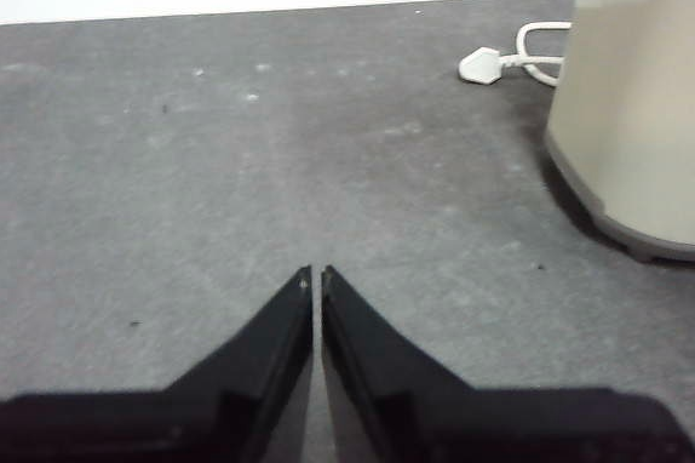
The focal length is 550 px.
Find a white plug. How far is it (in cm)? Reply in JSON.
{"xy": [478, 68], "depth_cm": 52.3}
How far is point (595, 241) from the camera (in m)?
0.326
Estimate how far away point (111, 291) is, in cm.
29.5
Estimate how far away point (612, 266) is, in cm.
30.8
